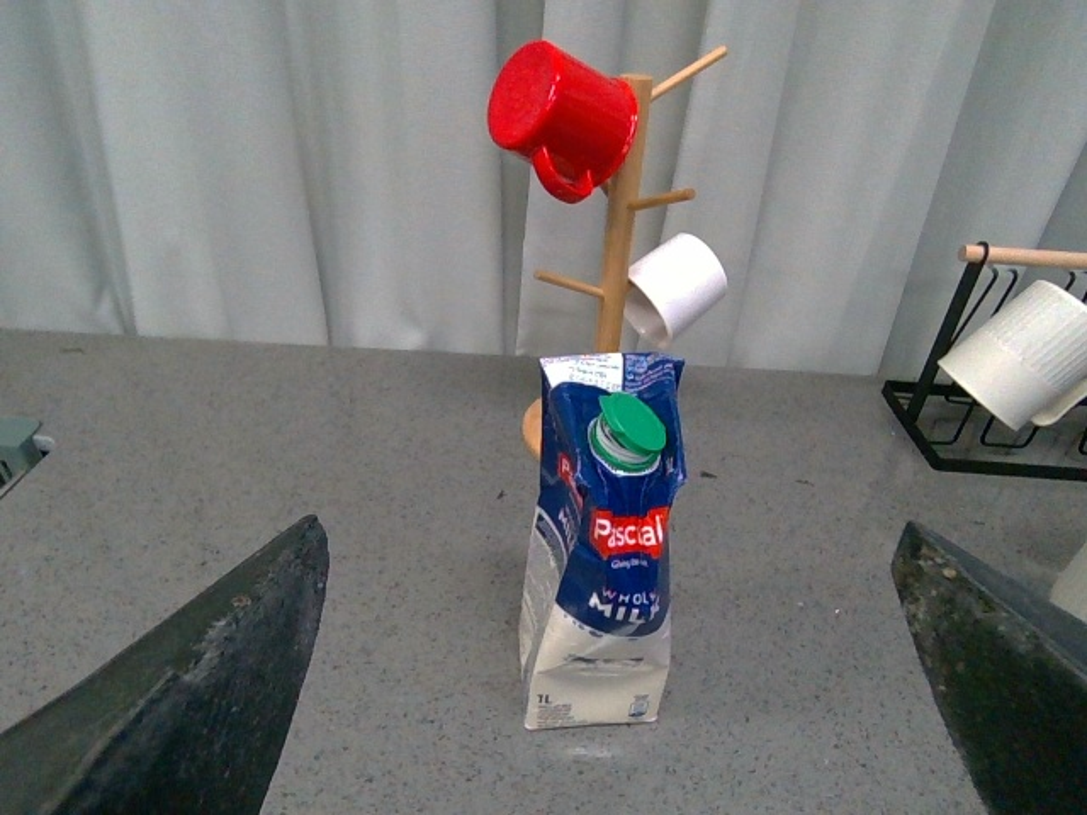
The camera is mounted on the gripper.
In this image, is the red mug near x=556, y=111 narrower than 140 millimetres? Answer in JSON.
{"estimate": true}
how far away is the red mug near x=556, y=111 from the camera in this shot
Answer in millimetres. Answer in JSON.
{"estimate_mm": 391}
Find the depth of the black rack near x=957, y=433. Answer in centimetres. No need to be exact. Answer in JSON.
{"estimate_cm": 62}
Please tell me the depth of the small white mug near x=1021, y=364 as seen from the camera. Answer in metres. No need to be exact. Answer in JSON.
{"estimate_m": 0.52}
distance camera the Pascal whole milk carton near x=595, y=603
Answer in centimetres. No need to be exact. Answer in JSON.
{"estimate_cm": 29}
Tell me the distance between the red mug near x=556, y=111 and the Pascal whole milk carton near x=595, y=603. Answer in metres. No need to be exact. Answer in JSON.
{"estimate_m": 0.28}
